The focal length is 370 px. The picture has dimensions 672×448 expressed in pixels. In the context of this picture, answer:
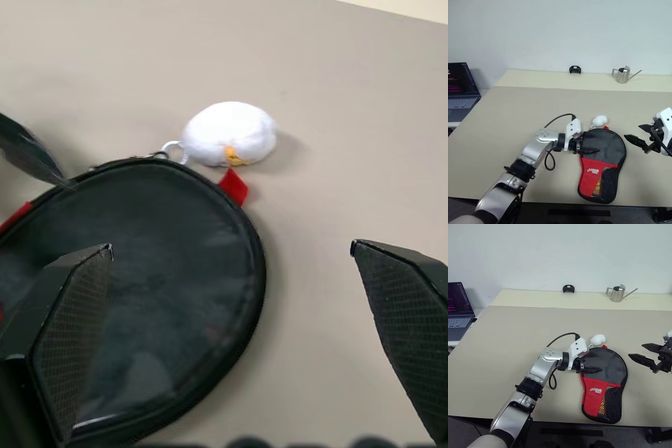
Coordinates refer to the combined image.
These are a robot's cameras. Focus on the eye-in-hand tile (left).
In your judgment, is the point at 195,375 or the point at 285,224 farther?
the point at 285,224

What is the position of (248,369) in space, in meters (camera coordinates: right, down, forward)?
(0.013, 0.080, 0.205)

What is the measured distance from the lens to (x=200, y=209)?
244 millimetres

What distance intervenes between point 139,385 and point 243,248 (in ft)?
0.316

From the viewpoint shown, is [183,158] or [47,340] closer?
[47,340]

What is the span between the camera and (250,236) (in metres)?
0.230

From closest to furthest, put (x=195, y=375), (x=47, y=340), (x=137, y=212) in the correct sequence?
1. (x=47, y=340)
2. (x=195, y=375)
3. (x=137, y=212)

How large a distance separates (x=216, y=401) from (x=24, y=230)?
0.165 m

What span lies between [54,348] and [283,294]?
0.589ft

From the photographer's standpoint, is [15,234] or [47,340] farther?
[15,234]

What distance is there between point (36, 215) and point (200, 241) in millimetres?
118

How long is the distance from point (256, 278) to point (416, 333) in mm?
137

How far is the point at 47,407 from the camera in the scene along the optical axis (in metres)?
0.061

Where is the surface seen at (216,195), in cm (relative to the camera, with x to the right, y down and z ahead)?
(-0.6, -1.9, 24.8)

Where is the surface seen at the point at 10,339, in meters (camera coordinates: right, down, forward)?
(-0.036, 0.019, 0.058)

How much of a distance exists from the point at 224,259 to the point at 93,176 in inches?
4.60

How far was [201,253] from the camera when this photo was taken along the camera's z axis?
0.227 m

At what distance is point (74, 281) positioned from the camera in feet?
0.244

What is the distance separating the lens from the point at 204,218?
0.790 ft

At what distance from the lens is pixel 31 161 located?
0.202 meters

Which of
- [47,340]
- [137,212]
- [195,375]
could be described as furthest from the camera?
[137,212]

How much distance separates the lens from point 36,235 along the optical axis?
238 millimetres

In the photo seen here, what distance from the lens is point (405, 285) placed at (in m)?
0.083
